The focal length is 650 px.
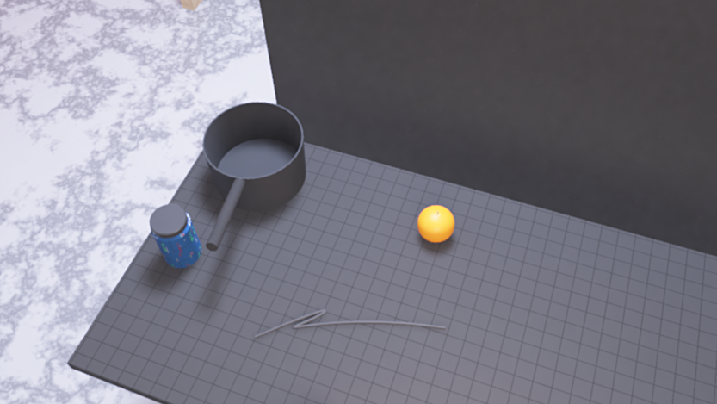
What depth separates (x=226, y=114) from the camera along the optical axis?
134.6 cm

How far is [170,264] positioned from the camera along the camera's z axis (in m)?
1.248

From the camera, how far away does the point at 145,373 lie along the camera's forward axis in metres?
1.142

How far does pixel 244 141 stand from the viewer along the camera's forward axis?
1432 millimetres

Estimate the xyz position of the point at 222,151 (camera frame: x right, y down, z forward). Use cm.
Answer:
(-29.1, -10.9, 139.7)

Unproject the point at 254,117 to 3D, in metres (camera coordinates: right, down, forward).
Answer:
(-0.221, -0.179, 1.384)

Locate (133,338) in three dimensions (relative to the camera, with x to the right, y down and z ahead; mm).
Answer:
(-407, 248, 1178)

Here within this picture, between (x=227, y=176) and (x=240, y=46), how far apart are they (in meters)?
1.406

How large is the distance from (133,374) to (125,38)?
1.779 metres

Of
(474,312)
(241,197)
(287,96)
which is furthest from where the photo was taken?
(287,96)

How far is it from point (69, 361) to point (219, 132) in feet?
1.723

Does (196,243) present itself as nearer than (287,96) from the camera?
Yes

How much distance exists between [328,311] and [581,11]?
74.0cm

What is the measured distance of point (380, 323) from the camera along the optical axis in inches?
46.71

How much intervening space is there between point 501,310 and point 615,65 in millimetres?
548

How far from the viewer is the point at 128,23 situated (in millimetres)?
2605

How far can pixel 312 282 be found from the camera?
48.82 inches

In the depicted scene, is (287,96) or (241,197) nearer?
(241,197)

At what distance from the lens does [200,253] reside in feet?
4.153

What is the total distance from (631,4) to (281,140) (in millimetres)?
739

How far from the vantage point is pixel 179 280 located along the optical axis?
1245 mm

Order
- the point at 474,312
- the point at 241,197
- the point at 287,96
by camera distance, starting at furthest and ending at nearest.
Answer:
the point at 287,96
the point at 241,197
the point at 474,312
